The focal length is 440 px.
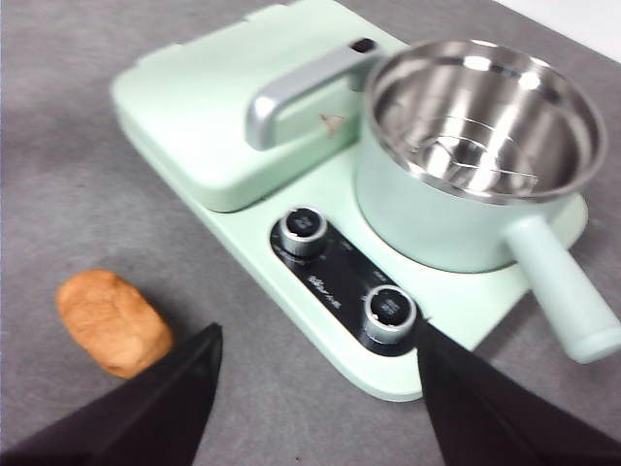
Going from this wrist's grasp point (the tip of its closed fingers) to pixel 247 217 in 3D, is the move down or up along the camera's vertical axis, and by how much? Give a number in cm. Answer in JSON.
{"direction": "up", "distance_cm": 4.0}

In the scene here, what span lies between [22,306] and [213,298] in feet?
0.488

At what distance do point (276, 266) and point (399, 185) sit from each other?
0.105 meters

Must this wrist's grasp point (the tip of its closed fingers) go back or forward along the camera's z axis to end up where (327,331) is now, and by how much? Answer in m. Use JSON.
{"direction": "forward", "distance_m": 0.166}

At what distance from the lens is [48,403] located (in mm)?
307

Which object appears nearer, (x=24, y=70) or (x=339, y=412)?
(x=339, y=412)

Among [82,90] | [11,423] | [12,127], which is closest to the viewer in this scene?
[11,423]

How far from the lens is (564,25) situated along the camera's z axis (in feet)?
2.049

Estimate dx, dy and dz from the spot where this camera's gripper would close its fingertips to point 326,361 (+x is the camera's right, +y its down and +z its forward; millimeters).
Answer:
(5, 70, 212)

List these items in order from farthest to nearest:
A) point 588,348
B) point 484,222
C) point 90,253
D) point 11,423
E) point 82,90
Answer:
point 82,90 > point 90,253 > point 11,423 > point 484,222 > point 588,348

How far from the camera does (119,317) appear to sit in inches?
11.79

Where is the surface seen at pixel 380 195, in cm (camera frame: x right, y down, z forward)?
(4.4, -2.5, 30.7)

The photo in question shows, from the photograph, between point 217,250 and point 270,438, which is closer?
point 270,438

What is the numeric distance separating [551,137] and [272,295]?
0.231 meters

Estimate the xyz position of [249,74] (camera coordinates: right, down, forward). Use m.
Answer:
(-0.061, -0.139, 0.389)

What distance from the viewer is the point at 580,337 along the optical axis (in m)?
0.229

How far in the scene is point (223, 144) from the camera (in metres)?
0.337

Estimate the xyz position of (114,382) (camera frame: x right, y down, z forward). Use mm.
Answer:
(-147, 109, 318)

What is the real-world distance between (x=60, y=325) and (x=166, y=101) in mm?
196

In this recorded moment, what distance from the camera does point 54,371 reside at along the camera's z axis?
1.050ft

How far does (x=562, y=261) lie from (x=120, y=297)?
285 mm

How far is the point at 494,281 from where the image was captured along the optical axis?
31.9cm

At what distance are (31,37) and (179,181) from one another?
1.260ft

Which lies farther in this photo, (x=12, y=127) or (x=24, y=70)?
(x=24, y=70)

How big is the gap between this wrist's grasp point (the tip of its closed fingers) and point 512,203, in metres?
0.179

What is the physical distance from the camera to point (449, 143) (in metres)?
0.358

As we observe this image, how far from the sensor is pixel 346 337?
288 millimetres
